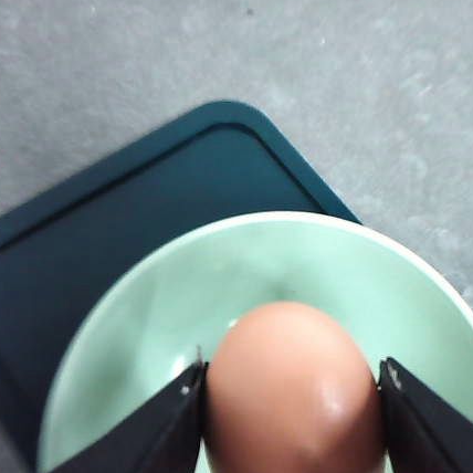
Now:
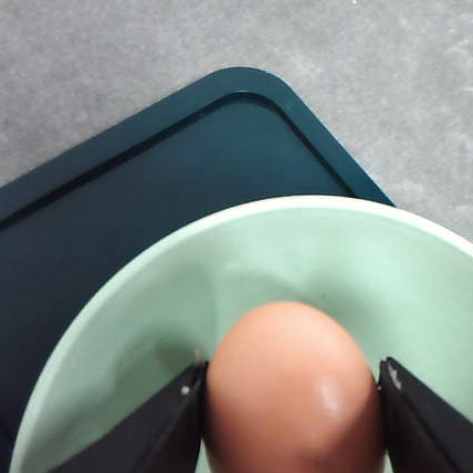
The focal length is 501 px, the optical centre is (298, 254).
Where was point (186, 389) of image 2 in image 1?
on the gripper
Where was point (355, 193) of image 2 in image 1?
[323, 208]
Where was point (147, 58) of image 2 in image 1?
[144, 91]
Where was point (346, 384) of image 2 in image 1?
moved
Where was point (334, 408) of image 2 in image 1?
moved
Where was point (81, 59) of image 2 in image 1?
[87, 93]
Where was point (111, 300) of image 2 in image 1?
[123, 292]
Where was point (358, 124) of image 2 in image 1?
[326, 147]
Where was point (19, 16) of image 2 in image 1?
[32, 55]
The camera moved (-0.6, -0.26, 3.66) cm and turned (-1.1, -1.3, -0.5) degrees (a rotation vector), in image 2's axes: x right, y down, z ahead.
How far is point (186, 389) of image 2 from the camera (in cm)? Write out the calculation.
Same point in image 1: it moves with the camera, so can't triangulate
Depth by eye ≈ 10.9 cm
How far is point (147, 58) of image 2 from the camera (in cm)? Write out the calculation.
Same point in image 1: (144, 91)
Lens distortion: small
Without the rotation = (144, 91) rotated by (1.1, 1.3, 0.5) degrees = (157, 80)
Disparity in y = 80 - 58 = 22 px
Pixels from centre = 80 - 254 = -174 px
Depth = (focal length × move down - pixels from centre × move ahead) / disparity = (501 × (-0.26) - (-174) × 3.66) / 22 = (-130.26 - (-636.84)) / 22 = 506.58 / 22 = 23.0 cm
